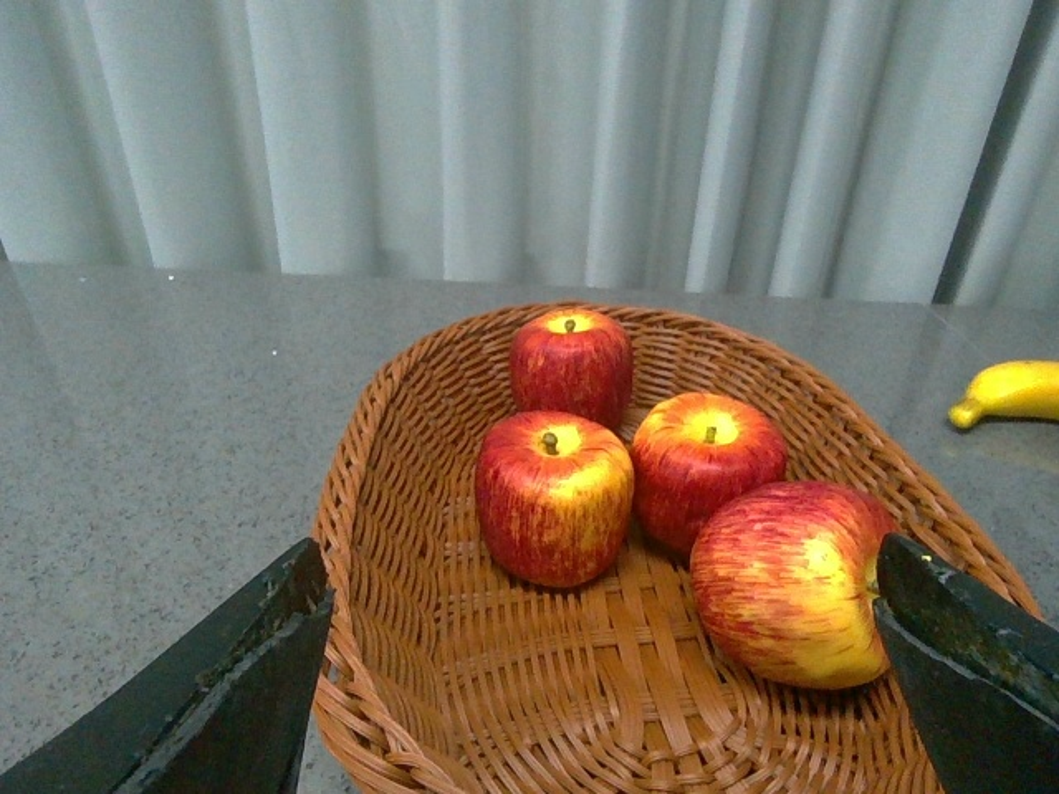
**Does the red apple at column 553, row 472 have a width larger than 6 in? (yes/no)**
no

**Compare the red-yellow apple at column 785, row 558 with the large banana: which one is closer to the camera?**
the red-yellow apple

